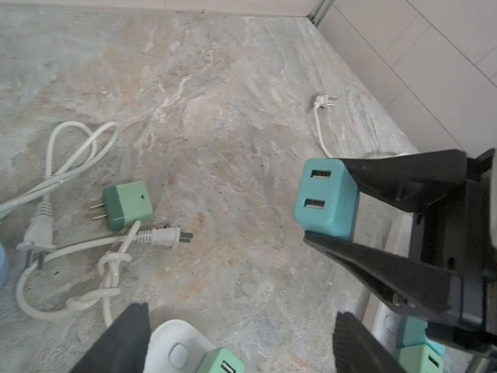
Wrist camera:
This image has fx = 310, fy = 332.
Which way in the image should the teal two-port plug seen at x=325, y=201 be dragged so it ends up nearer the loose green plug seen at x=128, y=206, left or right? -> left
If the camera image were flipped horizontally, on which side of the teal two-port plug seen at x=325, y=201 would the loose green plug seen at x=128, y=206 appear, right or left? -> right
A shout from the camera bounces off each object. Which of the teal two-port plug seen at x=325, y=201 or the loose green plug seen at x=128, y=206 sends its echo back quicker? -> the teal two-port plug
